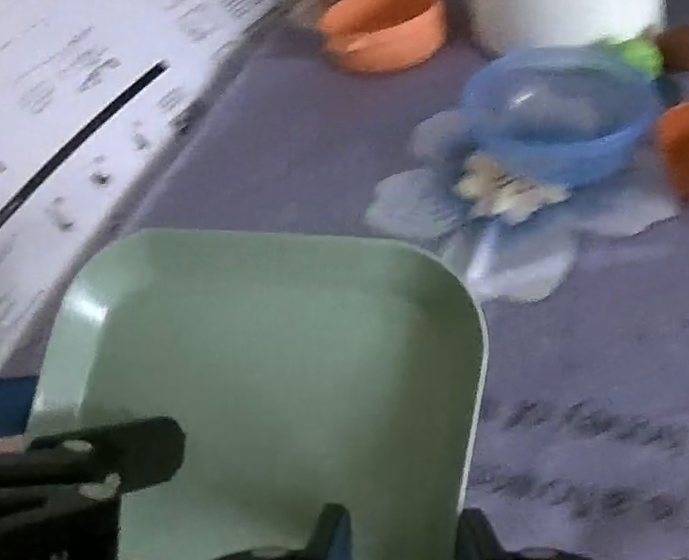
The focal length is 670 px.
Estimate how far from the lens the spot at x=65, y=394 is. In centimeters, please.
Its depth is about 19.0 centimeters.

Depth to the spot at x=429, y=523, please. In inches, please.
The camera is 6.0 inches from the spot at x=429, y=523.

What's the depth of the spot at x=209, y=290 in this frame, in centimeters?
Maybe 19.9 centimeters.

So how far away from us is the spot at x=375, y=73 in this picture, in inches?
Maybe 19.1 inches.

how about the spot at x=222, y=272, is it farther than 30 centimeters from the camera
No.

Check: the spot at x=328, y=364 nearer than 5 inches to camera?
No.

